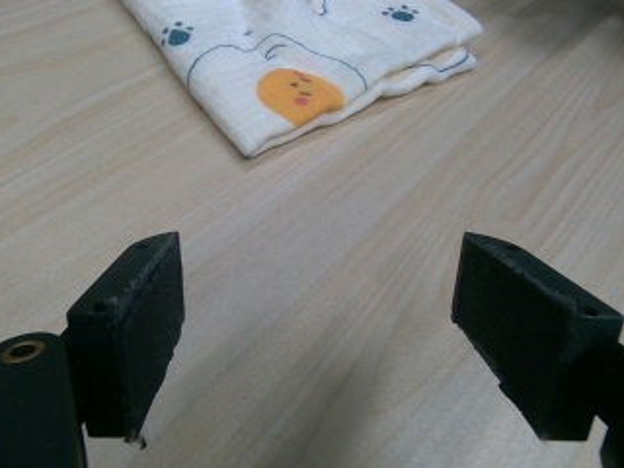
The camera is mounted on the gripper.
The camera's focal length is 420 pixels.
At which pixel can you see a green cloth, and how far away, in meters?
This image doesn't seem to have a green cloth in it.
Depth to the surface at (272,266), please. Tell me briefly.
Maybe 0.139 m.
